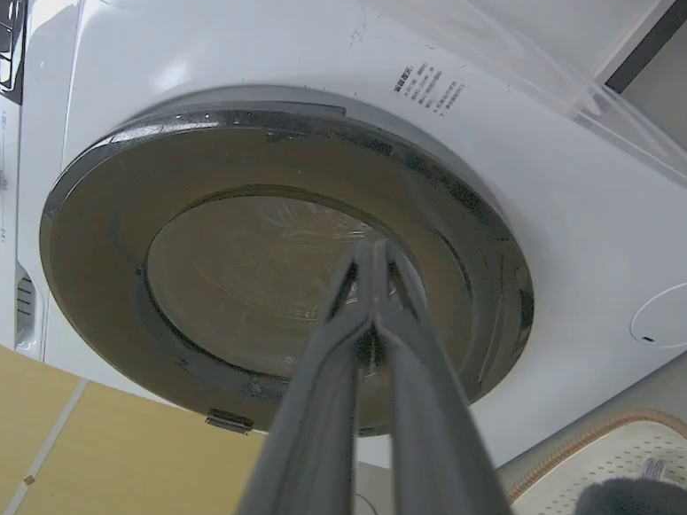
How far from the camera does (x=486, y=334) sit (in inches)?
17.25

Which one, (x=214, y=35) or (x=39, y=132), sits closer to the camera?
(x=214, y=35)

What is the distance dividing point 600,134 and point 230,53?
0.968ft

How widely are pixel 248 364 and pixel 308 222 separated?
231mm

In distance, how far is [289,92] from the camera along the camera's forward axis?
1.052 ft

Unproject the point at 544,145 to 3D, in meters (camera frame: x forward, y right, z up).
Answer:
(0.341, 0.164, 0.091)

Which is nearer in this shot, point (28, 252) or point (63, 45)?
point (63, 45)

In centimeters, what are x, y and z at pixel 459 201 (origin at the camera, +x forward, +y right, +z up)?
(32.8, 8.9, 4.3)

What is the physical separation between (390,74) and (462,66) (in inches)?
2.06

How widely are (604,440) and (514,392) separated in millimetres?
136

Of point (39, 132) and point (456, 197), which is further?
point (39, 132)

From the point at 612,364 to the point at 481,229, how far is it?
324 mm

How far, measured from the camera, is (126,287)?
0.47 meters

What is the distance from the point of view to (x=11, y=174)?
1.388 feet

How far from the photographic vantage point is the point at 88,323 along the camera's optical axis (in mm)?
484

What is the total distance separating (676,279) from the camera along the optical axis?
42.6 cm

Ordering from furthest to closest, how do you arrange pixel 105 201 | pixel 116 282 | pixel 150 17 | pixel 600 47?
pixel 600 47
pixel 116 282
pixel 105 201
pixel 150 17

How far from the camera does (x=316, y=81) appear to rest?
0.32 meters

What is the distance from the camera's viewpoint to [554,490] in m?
0.50

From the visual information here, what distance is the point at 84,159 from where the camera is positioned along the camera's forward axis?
0.34 m

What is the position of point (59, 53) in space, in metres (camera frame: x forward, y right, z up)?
(0.332, -0.218, 0.157)

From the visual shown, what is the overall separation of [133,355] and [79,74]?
0.33m

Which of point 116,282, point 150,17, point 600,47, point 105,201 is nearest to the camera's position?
point 150,17
